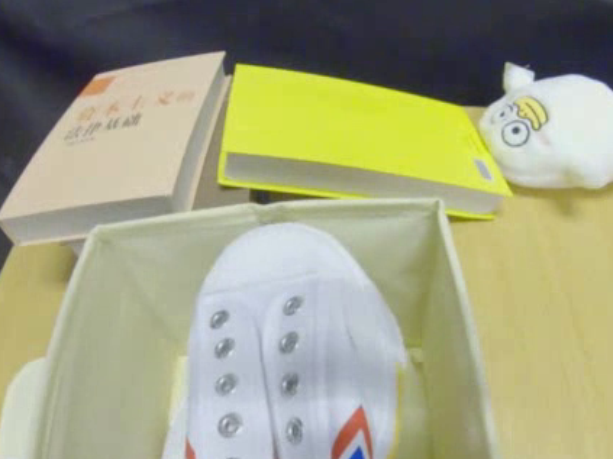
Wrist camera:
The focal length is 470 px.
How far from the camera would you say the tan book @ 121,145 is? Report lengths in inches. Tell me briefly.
Looking through the camera, the tan book @ 121,145 is about 12.5 in away.

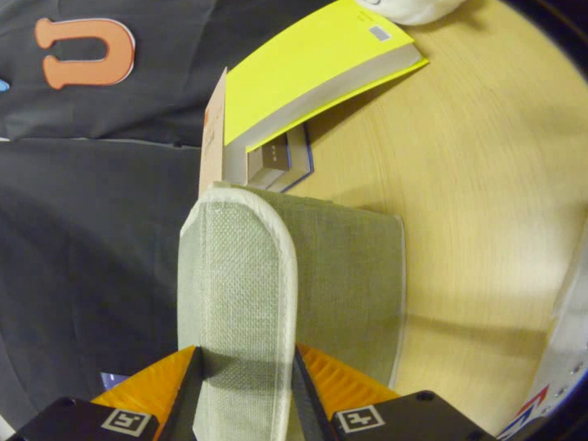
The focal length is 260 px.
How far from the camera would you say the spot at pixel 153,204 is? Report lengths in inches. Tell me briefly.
Looking through the camera, the spot at pixel 153,204 is about 32.3 in away.

